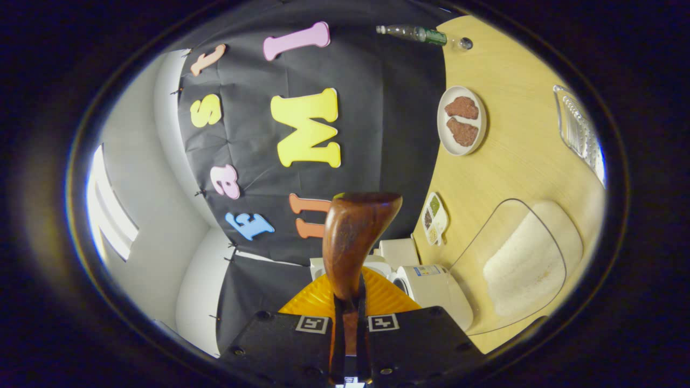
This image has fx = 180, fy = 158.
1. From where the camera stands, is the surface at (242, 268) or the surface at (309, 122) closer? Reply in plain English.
Depth-wise, of the surface at (242, 268) and the surface at (309, 122), the nearer is the surface at (309, 122).
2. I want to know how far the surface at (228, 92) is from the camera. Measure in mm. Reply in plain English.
The distance from the camera to the surface at (228, 92) is 507 mm.
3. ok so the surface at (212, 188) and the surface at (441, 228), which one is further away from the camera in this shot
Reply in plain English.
For the surface at (212, 188) versus the surface at (441, 228), the deeper object is the surface at (212, 188).
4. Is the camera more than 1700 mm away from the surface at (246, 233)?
No
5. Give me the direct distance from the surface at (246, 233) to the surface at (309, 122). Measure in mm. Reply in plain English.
Taking depth into account, the surface at (246, 233) and the surface at (309, 122) are 850 mm apart.
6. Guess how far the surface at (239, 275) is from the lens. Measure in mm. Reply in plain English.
Seen from the camera, the surface at (239, 275) lies at a depth of 1065 mm.
